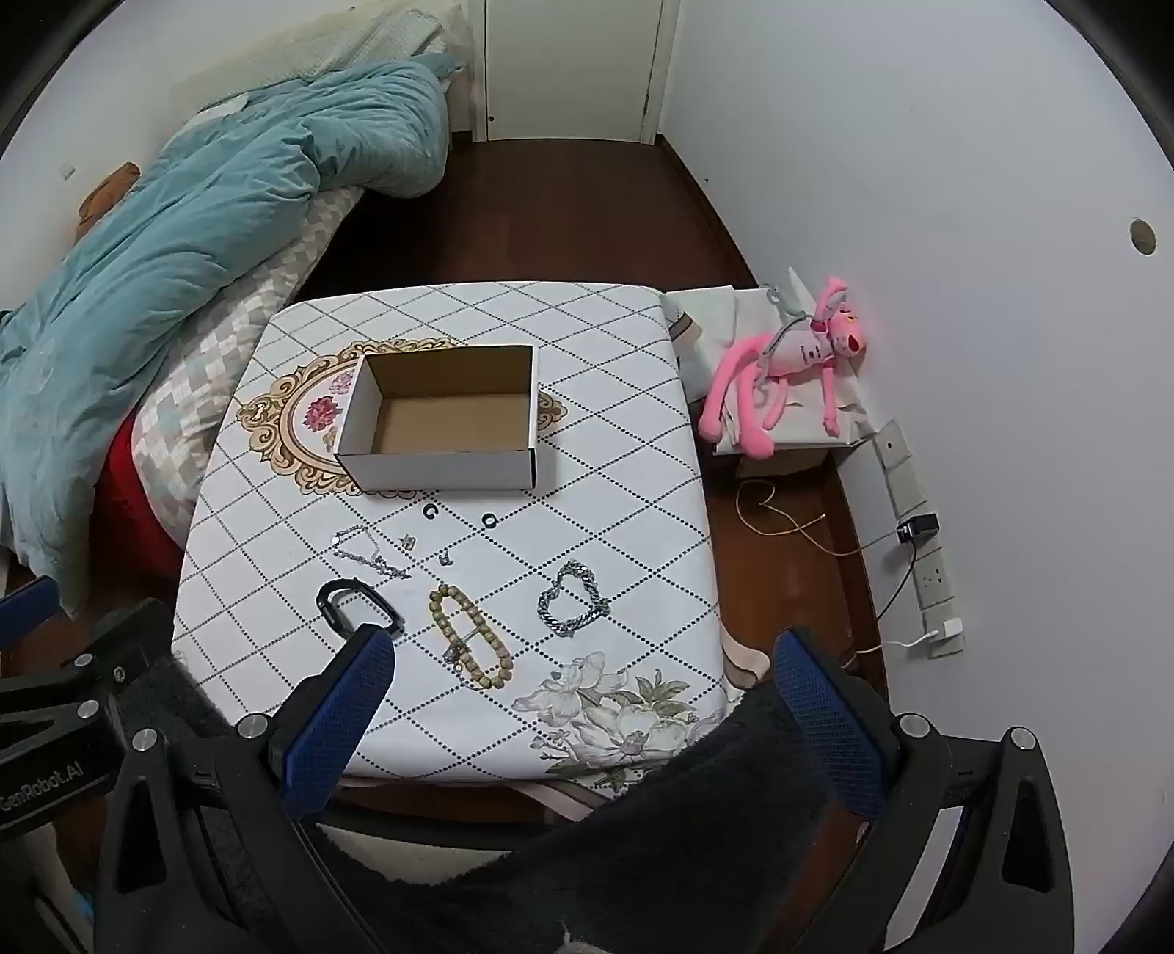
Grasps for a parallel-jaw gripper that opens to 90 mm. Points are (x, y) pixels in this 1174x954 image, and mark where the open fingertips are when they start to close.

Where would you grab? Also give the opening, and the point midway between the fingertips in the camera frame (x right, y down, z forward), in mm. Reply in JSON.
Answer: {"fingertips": [[404, 495], [436, 449]], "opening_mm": 54, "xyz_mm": [-150, -24, 397]}

